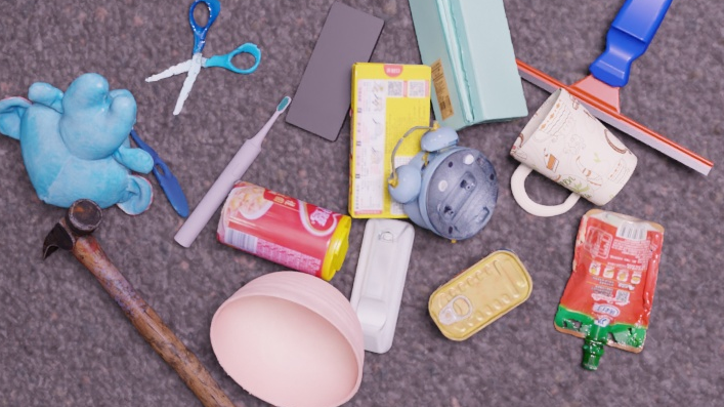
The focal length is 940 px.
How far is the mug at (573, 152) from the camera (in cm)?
90.5
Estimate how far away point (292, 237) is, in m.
0.90
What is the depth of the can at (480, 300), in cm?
91.0
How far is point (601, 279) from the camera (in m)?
0.89
